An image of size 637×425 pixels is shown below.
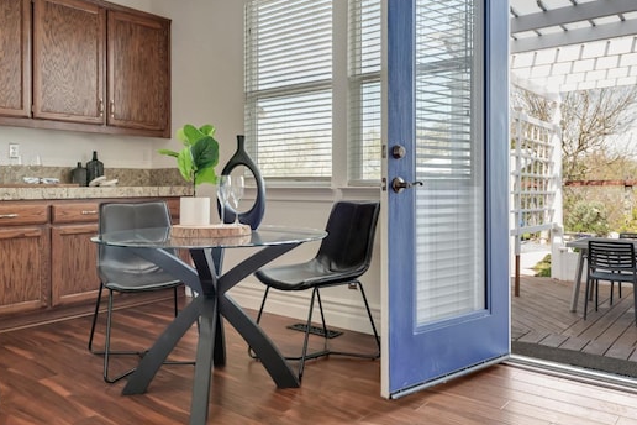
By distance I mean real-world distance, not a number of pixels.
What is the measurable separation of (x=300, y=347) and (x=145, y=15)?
3.16 meters

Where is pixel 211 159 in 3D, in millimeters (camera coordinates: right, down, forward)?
(-516, -254, 2752)

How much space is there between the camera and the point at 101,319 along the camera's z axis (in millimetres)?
4058

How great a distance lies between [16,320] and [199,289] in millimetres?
1934

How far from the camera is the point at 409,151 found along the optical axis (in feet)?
8.45

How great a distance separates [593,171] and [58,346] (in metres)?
6.50

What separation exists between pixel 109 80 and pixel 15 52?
0.73m

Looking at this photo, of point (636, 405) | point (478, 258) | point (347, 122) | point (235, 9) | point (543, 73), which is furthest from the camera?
point (543, 73)

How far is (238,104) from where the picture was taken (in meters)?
4.43

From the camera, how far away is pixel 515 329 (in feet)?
13.3

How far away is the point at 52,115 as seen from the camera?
423cm

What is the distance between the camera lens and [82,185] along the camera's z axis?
15.1 ft

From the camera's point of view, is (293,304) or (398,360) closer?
(398,360)

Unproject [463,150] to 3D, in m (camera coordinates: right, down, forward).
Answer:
(0.73, -0.32, 2.87)

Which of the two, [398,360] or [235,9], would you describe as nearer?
[398,360]

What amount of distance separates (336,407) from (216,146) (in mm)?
1305

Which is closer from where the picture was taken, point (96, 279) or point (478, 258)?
point (478, 258)

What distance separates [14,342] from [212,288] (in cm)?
166

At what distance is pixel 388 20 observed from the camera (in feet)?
8.11

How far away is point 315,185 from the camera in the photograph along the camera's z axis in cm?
392

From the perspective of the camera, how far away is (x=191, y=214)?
2711mm

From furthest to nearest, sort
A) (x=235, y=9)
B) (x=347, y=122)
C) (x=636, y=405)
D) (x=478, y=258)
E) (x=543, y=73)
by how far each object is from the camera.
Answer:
(x=543, y=73) > (x=235, y=9) > (x=347, y=122) > (x=478, y=258) > (x=636, y=405)

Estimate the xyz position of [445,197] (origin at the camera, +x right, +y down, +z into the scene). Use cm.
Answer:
(62, -8, 280)
